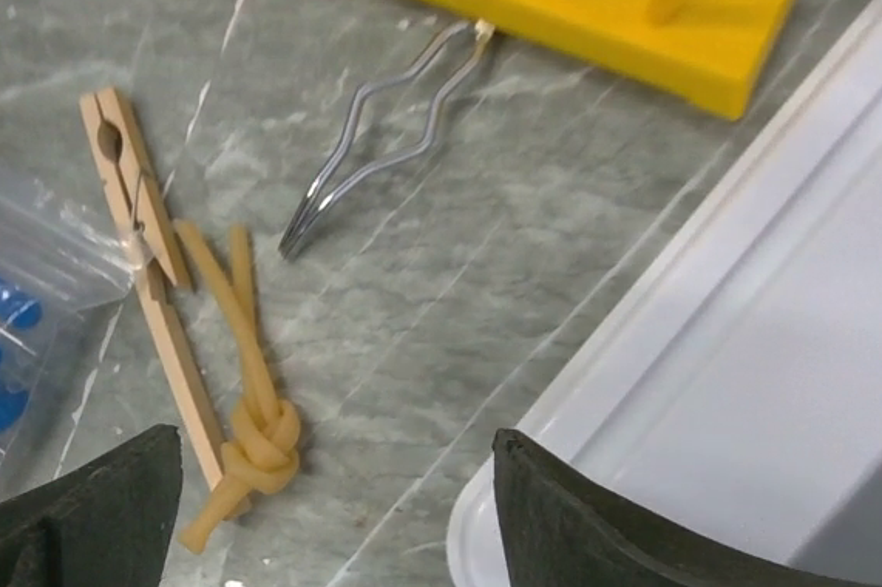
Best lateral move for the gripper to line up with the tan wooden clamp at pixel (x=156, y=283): left.
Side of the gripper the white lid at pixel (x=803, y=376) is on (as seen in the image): right
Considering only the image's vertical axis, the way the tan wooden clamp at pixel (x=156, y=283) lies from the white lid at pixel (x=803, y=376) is up.
